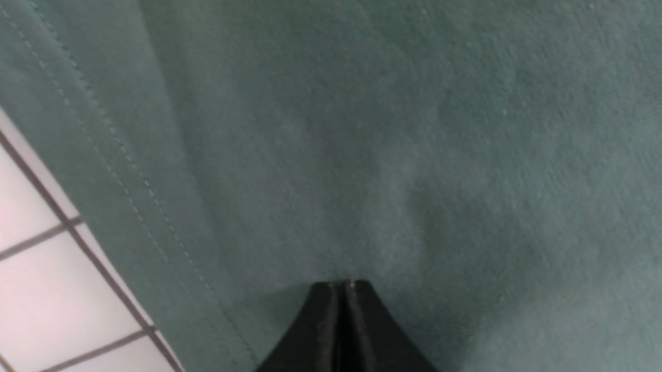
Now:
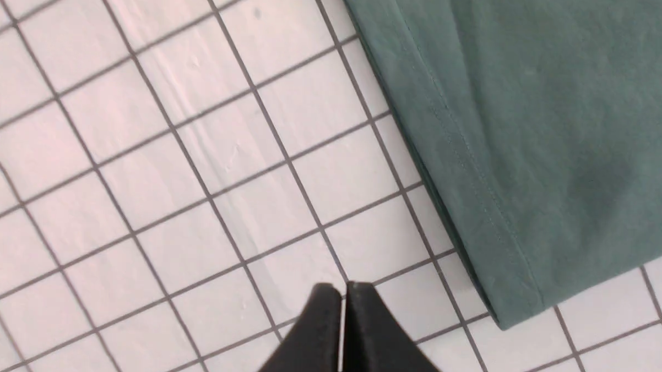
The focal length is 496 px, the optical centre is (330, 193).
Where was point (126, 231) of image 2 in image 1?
out of view
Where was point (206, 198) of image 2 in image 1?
[56, 225]
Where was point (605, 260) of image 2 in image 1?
out of view
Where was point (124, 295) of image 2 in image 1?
out of view
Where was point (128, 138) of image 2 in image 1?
out of view
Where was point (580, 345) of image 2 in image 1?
out of view
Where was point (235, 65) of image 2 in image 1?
out of view
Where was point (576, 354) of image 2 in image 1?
out of view
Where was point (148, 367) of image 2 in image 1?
out of view
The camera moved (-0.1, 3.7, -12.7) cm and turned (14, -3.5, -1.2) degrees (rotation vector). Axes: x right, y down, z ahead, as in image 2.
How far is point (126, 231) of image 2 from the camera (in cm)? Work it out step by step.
Same point in image 1: out of view, so can't triangulate
Estimated depth ≈ 26.6 cm
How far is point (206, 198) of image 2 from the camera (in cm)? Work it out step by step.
Same point in image 1: (56, 225)
Lens distortion: small
Without the rotation = (56, 225) rotated by (-14, 3.5, 1.2) degrees = (81, 342)
Shift in y = 342 - 198 = 144 px
Pixels from centre = 342 - 193 = 149 px
Depth = (focal length · move down - pixels from centre · move ahead) / shift = (496 · 3.7 - 149 · (-12.7)) / 144 = (1835.2 - (-1892.3)) / 144 = 3727.5 / 144 = 25.9 cm
